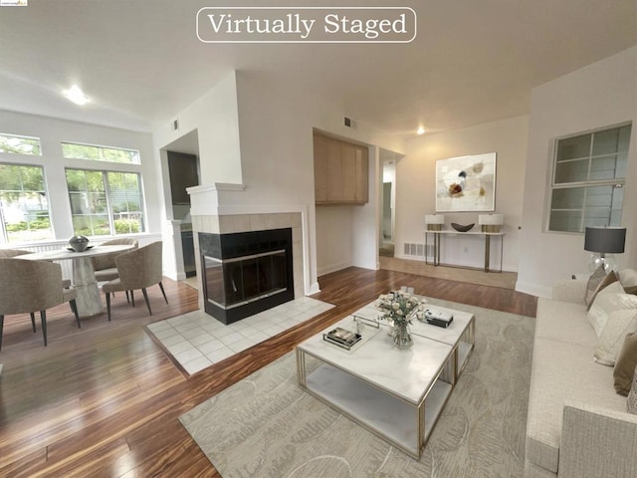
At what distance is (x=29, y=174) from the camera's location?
13.3 ft

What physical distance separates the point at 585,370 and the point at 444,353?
0.69 meters

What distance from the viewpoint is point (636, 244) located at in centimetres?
266

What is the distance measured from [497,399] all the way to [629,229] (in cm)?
268

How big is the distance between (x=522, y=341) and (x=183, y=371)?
3.06 metres

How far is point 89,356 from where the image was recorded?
7.78ft

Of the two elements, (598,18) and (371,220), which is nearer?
(598,18)

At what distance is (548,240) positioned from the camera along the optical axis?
3.48m

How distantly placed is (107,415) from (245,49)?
322cm

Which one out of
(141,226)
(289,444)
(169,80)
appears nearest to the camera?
(289,444)

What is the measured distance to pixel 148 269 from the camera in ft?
10.8

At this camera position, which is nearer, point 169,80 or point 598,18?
point 598,18

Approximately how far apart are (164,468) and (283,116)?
350 cm

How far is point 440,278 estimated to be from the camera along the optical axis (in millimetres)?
4570

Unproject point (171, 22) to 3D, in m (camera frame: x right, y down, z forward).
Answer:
(-1.23, -1.81, 2.11)

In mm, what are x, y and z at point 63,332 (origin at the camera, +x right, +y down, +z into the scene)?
(-2882, 1050, 2852)

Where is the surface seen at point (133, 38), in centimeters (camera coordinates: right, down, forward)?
(-167, -181, 228)

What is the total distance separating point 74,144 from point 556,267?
307 inches

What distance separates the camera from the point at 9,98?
3344mm

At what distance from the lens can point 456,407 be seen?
5.39 feet

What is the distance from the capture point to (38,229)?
4156mm

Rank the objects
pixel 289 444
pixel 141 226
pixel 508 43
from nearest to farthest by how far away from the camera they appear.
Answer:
pixel 289 444
pixel 508 43
pixel 141 226

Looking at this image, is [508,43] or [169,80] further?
[169,80]
